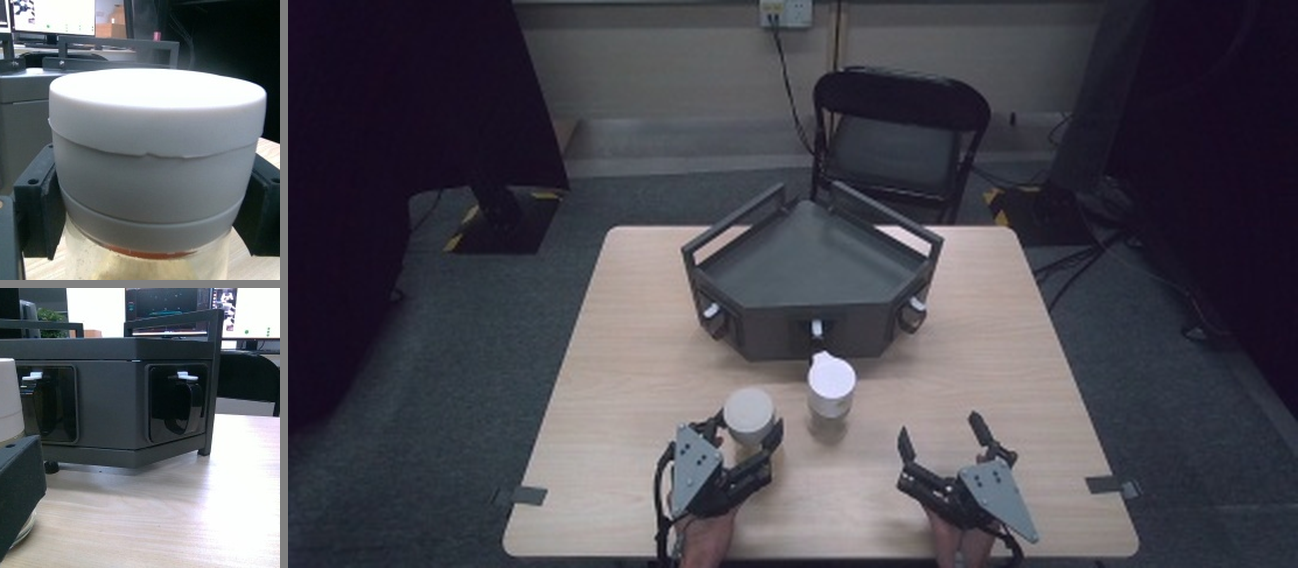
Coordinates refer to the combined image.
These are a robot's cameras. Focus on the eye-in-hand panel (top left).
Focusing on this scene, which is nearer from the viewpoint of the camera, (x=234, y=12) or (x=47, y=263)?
(x=47, y=263)

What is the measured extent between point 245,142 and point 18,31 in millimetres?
1966

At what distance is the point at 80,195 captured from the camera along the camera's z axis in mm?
67

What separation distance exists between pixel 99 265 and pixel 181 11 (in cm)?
172.2

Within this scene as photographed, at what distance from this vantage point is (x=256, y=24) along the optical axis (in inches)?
51.59

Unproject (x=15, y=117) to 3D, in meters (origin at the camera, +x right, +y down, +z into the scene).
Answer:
(-0.099, -0.018, 0.194)

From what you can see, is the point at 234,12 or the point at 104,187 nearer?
the point at 104,187

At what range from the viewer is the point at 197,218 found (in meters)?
0.065

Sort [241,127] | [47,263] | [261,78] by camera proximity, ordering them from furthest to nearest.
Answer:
1. [261,78]
2. [47,263]
3. [241,127]

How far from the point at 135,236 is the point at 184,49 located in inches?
65.84

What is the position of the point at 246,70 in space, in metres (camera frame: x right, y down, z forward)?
(0.559, -0.367, 1.386)

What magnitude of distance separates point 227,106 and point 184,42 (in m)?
1.667

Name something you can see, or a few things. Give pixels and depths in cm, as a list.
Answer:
- white lid (156, 110): 5.3 cm

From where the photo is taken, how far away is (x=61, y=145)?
0.216 ft

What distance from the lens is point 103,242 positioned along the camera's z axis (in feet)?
0.226

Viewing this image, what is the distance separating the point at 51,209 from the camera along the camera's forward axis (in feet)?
0.246

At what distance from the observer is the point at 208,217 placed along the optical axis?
66 millimetres

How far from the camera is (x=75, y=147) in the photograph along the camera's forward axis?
6.2cm
